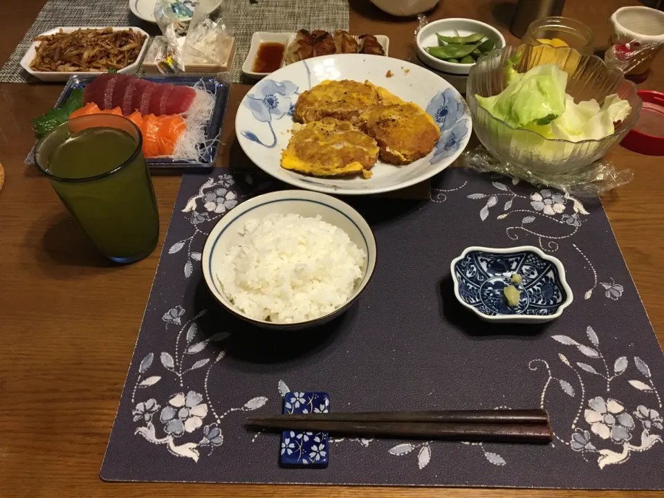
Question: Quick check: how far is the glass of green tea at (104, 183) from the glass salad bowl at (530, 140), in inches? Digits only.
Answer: 14.3

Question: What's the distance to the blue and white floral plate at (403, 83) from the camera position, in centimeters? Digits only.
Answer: 58.6

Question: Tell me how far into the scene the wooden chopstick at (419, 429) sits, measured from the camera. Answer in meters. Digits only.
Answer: 0.369

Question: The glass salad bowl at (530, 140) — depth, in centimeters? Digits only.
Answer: 50.1

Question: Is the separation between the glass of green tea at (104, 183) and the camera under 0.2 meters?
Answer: No.

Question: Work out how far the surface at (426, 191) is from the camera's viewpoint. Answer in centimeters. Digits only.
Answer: 51.8

